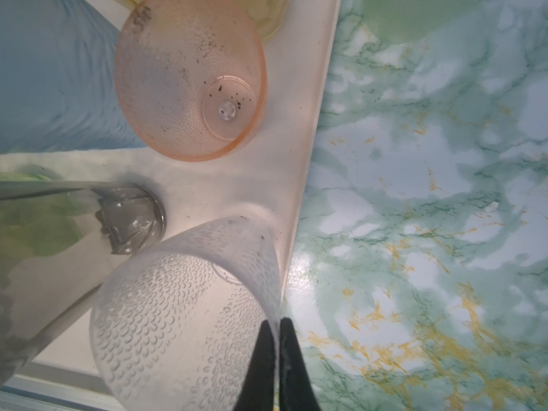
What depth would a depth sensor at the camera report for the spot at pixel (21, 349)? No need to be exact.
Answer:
0.09 meters
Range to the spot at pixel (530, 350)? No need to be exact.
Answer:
0.21 meters
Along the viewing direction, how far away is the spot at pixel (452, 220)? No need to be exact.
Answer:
0.19 meters
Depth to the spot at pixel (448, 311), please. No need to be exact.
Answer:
0.21 meters
